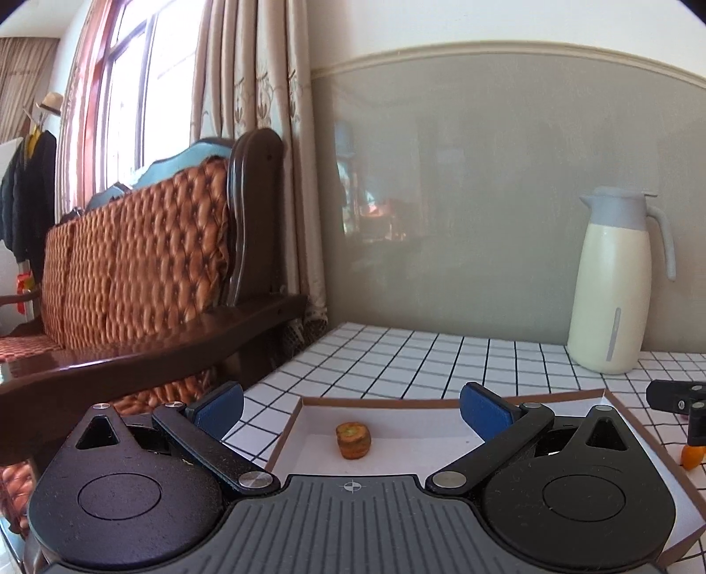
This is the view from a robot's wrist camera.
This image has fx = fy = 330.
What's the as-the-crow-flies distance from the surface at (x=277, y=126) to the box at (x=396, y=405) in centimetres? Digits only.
59.9
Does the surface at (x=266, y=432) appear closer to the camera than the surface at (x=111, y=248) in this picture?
yes
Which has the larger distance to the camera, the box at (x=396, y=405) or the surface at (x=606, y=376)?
surface at (x=606, y=376)
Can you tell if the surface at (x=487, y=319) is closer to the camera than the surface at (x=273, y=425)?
no
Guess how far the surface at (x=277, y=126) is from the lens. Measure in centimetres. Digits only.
61.5
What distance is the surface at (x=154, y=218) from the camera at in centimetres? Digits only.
65.8
